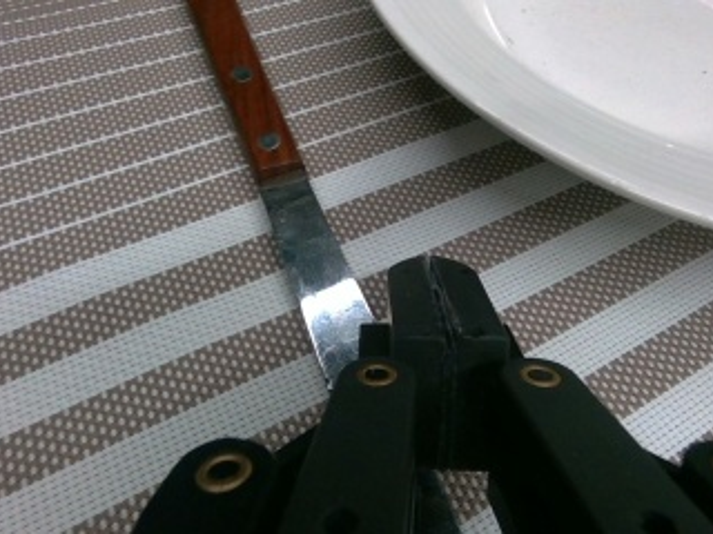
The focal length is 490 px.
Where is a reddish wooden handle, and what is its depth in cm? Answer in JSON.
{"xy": [259, 121], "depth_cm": 13.3}
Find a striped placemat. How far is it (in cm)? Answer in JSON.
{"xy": [112, 350], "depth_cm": 10.6}
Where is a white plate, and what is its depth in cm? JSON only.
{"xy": [685, 96], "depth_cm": 14.9}
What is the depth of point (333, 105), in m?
0.15
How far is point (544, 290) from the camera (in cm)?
12.0
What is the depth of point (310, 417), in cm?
10.2
